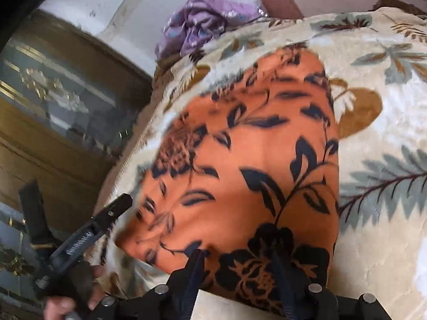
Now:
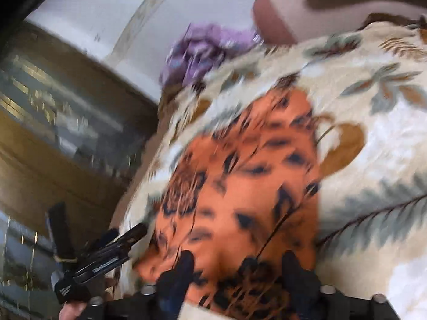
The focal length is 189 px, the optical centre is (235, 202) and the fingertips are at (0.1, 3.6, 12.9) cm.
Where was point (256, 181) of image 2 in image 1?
[268, 133]
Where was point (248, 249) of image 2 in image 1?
[262, 213]
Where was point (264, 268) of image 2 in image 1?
[283, 236]
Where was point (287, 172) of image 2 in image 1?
[303, 125]
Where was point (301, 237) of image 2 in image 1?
[324, 199]
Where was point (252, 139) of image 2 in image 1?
[260, 92]
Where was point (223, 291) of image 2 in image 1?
[227, 267]
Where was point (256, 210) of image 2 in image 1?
[270, 165]
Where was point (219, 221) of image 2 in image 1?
[222, 179]
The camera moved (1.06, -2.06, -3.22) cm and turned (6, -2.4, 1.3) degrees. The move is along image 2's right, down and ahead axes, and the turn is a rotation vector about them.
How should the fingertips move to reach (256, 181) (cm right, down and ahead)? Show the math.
Match in image 1: (268, 133)
Lens distortion: too large to triangulate
Estimated depth ~ 16.6 cm
Right of the camera = (x - centre x) * depth / focal length = (256 - 235) * 16.6 / 189 = 1.8 cm
Down from the camera = (y - centre y) * depth / focal length = (181 - 202) * 16.6 / 189 = -1.8 cm
From the fingertips = (right, down, depth) - fingertips = (1.8, -1.8, 16.6) - (0.1, 3.6, 12.9) = (1.7, -5.4, 3.7) cm
If I closed now, would that point be between the fingertips? no
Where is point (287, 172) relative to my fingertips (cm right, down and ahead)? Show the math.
Match in image 1: (303, 125)
Lens distortion: too large to triangulate
Estimated depth ~ 15.9 cm
Right of the camera = (x - centre x) * depth / focal length = (287 - 235) * 15.9 / 189 = 4.4 cm
Down from the camera = (y - centre y) * depth / focal length = (172 - 202) * 15.9 / 189 = -2.5 cm
From the fingertips = (right, down, depth) - fingertips = (4.4, -2.5, 15.9) - (0.1, 3.6, 12.9) = (4.3, -6.1, 3.0) cm
If I closed now, would that point be between the fingertips? no
